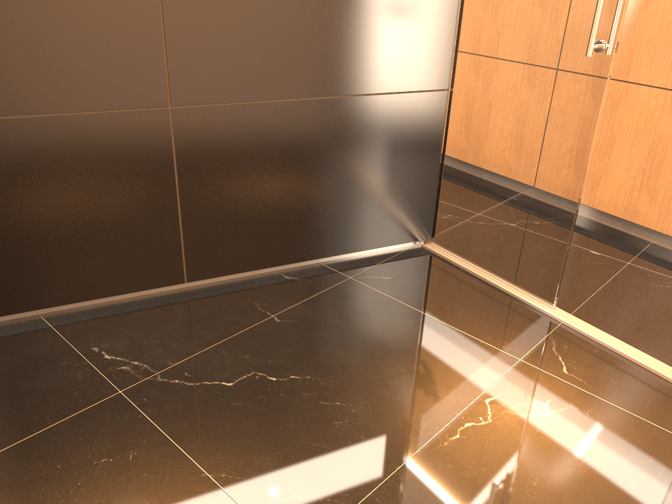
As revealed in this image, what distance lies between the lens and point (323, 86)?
2790mm

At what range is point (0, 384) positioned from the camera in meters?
2.27

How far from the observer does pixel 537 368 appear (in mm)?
2488

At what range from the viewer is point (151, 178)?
262cm

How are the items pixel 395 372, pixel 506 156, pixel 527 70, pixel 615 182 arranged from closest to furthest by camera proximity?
pixel 395 372 → pixel 527 70 → pixel 506 156 → pixel 615 182

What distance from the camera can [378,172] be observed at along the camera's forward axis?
313 cm

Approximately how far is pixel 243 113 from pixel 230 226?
56 cm

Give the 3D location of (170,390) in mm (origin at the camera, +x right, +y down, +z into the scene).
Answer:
(-646, 543, 2277)

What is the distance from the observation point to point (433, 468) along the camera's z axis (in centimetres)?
197

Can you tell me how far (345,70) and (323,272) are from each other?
3.49ft

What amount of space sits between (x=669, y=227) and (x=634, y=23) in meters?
1.23

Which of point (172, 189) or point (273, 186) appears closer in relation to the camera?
point (172, 189)

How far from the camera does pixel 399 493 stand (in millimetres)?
1873

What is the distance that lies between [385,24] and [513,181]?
988 millimetres

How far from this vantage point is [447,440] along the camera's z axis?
2090mm

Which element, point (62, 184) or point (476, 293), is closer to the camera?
point (62, 184)

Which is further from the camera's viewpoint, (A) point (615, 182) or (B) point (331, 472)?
(A) point (615, 182)

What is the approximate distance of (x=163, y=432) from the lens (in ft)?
6.81

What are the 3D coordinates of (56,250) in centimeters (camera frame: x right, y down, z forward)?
(-124, -1, 258)

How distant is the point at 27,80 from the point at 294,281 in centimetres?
152

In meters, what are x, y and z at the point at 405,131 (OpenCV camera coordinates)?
(0.37, -0.64, 3.10)

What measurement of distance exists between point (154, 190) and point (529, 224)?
181cm

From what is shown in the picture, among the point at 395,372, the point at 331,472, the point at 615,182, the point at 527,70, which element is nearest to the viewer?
the point at 331,472
